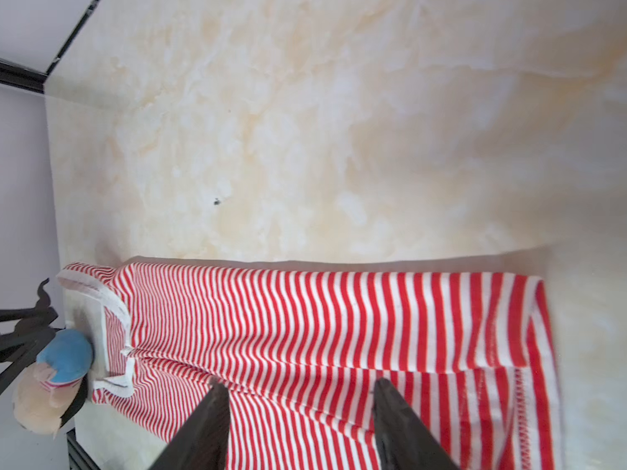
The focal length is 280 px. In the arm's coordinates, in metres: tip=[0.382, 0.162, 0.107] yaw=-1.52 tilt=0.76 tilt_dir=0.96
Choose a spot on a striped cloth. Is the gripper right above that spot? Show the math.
Striped cloth: pixel (298, 337)
Going straight down, the gripper lands at: (398, 327)
Error right in the image ≈ -0.077 m
Error up in the image ≈ -0.023 m
Image right, in the arm's axes = (cos(yaw), sin(yaw)) = (cos(-1.52), sin(-1.52)) = (0.051, -0.999)
Image up, in the arm's axes = (-sin(yaw), cos(yaw)) = (0.999, 0.051)
Move = error right × image right + error up × image up = -0.077 × (0.051, -0.999) + (-0.023) × (0.999, 0.051) = (-0.027, 0.076) m
Goal = tip + move = (0.382, 0.162) + (-0.027, 0.076) = (0.355, 0.238) m
Distance to move = √((-0.027)² + 0.076²) = 0.081 m
Lined up (within 0.02 m)? 0.081 ≥ 0.02, so no
